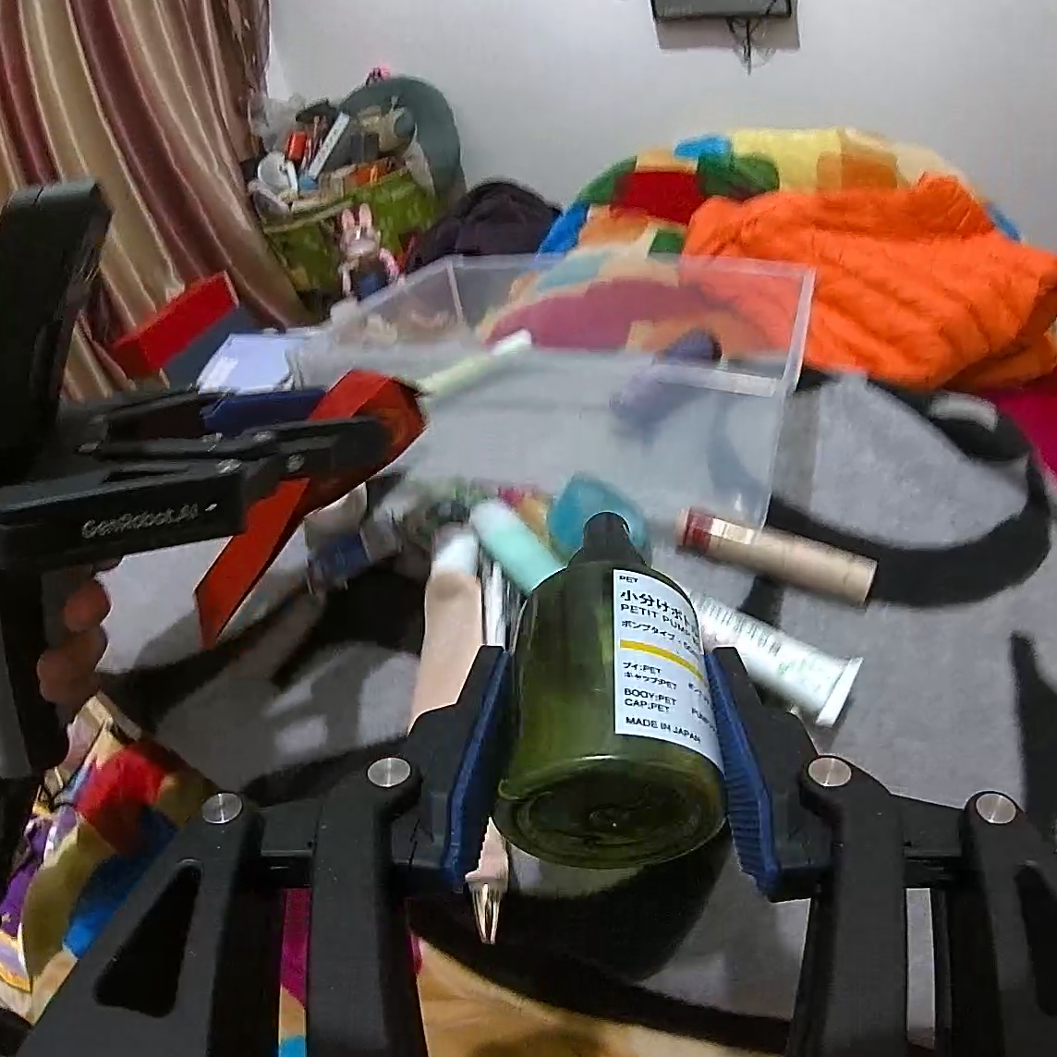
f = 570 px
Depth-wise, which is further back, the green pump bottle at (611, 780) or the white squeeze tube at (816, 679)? the white squeeze tube
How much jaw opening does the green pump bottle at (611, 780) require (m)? Best guess: 0.036 meters.
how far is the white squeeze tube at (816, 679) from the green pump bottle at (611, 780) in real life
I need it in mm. About 110 millimeters apart.
